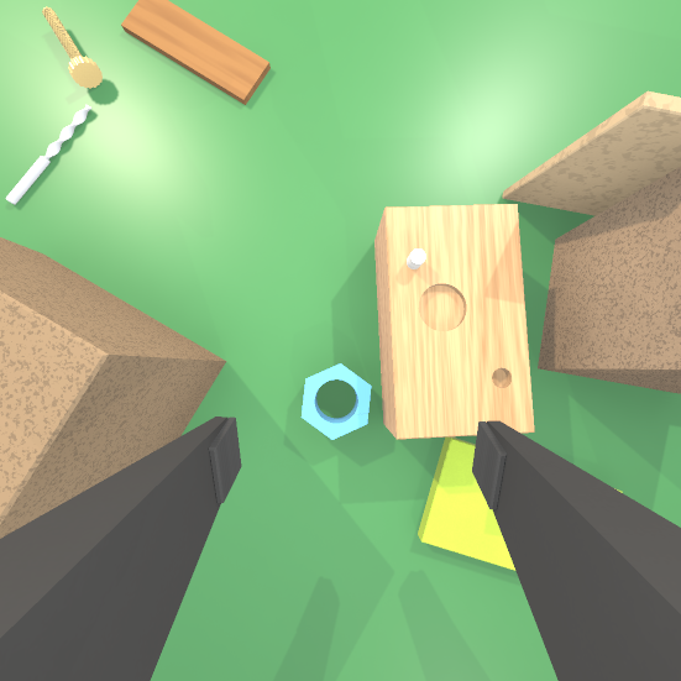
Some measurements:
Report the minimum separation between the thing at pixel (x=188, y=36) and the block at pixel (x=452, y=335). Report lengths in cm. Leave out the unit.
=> 10
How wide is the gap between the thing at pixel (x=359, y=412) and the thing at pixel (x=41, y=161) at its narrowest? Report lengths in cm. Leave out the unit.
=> 18
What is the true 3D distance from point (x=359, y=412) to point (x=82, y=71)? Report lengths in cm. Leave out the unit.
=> 23
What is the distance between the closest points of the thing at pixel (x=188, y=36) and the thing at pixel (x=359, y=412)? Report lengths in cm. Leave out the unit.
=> 15
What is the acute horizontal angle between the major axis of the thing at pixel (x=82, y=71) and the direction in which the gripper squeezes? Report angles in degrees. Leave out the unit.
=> 57
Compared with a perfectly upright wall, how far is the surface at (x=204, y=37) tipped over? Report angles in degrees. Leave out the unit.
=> 90
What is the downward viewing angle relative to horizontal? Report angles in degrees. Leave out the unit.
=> 85
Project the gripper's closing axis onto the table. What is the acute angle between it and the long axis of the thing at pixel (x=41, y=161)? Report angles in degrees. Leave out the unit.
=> 55
